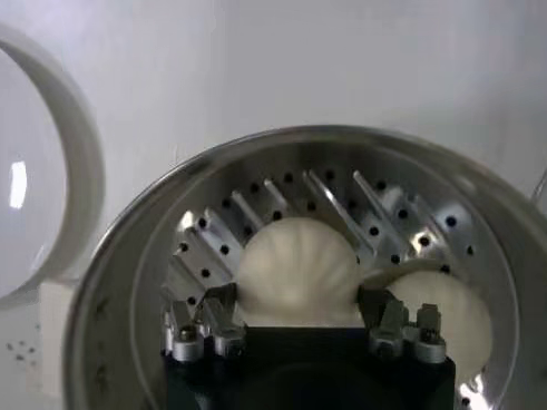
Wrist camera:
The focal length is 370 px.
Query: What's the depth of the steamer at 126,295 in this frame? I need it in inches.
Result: The depth is 10.2in.
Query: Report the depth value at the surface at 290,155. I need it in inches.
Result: 9.7in or so.
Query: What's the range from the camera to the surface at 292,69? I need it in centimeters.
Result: It's 37.7cm away.
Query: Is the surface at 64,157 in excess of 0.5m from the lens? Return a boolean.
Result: False
